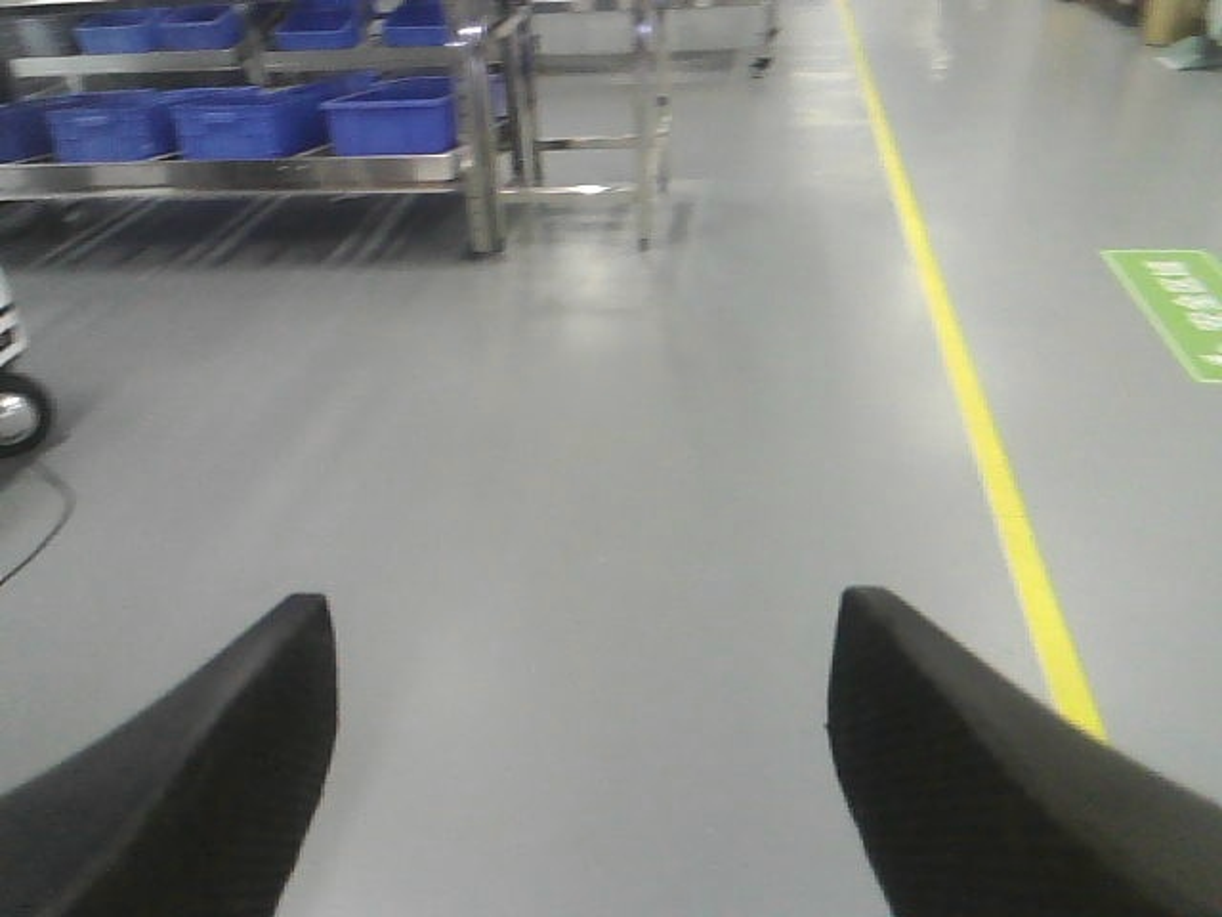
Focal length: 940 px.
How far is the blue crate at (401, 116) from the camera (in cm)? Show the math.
True size: about 36.8 cm
Endpoints: (328, 124), (454, 112)
Apparent size = sqrt((454 - 328)^2 + (124 - 112)^2) = 127 px
Distance from the camera = focal length * true size / apparent size = 940 * 36.8 / 127 = 272.4 cm
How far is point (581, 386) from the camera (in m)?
2.25
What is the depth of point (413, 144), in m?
2.75
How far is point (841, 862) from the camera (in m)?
1.17
